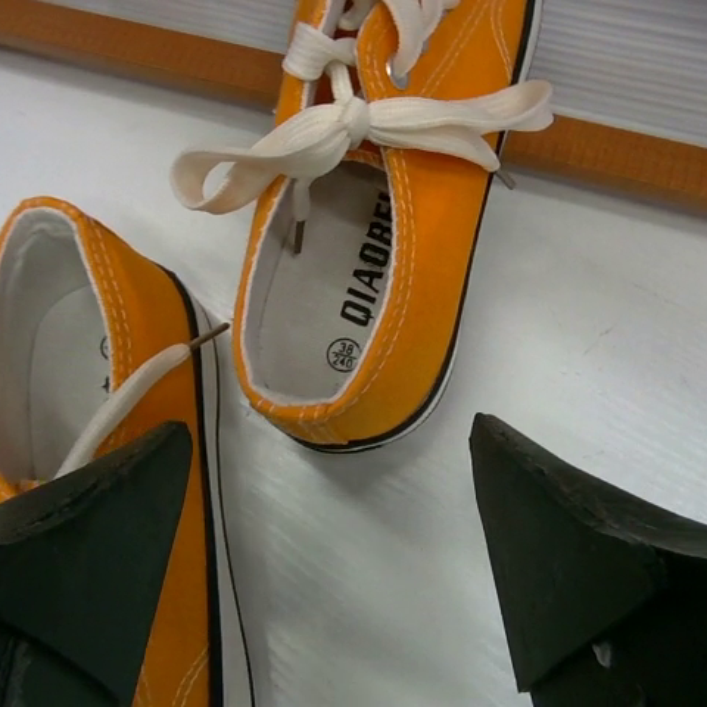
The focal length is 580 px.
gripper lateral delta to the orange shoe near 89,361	Left: 88 millimeters
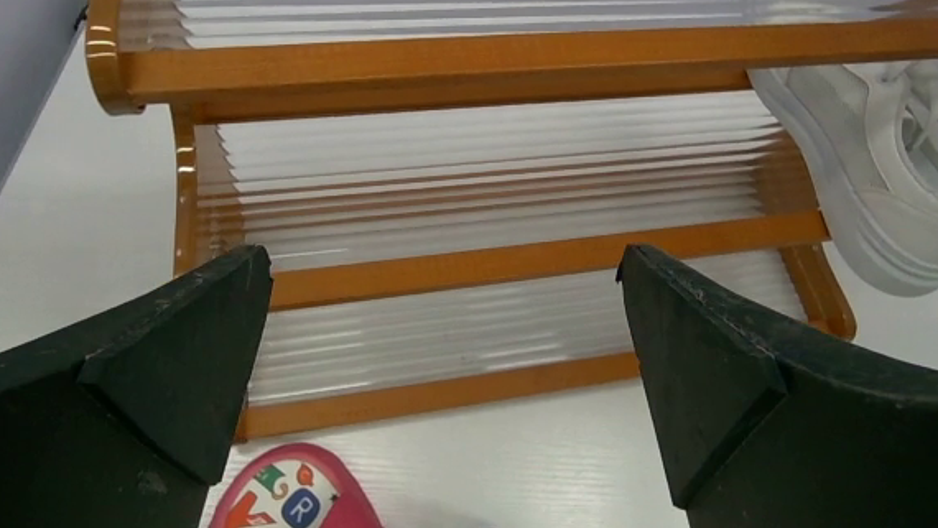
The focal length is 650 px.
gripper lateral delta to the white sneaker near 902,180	Right: 248 millimeters
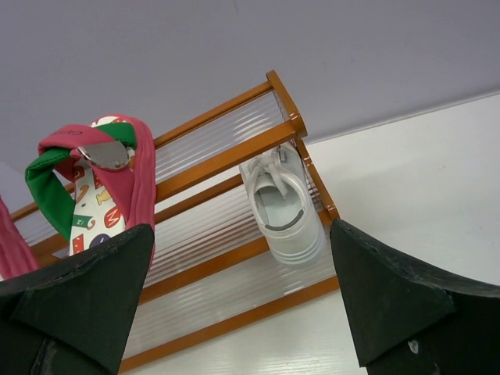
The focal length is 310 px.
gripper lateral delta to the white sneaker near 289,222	Right: 47 millimeters
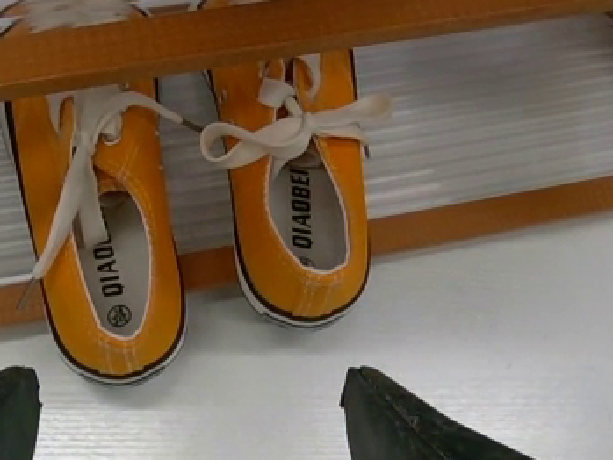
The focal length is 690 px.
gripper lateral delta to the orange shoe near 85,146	Left: 51 millimeters
